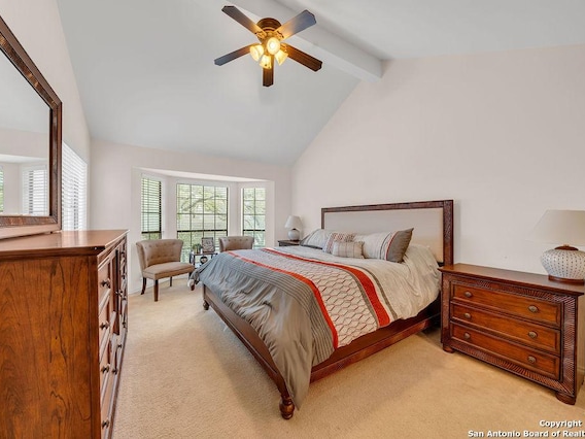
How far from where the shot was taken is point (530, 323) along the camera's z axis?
2.04m

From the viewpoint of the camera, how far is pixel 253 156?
4.88m

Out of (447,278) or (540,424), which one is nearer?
(540,424)

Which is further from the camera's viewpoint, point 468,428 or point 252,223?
point 252,223

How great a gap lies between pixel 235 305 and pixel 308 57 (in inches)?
89.9

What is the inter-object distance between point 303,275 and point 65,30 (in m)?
3.09

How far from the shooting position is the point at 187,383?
193 centimetres

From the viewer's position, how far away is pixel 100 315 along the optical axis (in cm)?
103

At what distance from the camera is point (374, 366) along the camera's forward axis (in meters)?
2.24

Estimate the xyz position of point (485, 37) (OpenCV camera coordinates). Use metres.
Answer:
(1.72, -1.63, 2.45)

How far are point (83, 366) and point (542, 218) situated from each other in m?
2.99

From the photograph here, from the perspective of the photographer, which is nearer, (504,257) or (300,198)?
(504,257)

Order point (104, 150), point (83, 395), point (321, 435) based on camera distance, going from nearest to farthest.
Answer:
point (83, 395)
point (321, 435)
point (104, 150)

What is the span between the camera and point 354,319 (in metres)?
2.00

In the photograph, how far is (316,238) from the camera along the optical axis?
398cm

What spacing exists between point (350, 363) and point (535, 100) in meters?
2.83

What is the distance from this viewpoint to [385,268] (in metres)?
2.50

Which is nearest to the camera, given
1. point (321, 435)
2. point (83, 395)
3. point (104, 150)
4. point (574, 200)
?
point (83, 395)

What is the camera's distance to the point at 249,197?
5.59 meters

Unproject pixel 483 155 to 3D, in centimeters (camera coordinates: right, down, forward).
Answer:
(195, -66, 280)

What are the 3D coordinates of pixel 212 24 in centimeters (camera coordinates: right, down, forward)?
(-82, -199, 262)

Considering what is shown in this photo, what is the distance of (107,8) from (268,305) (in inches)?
115

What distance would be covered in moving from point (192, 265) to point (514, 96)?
14.6 ft
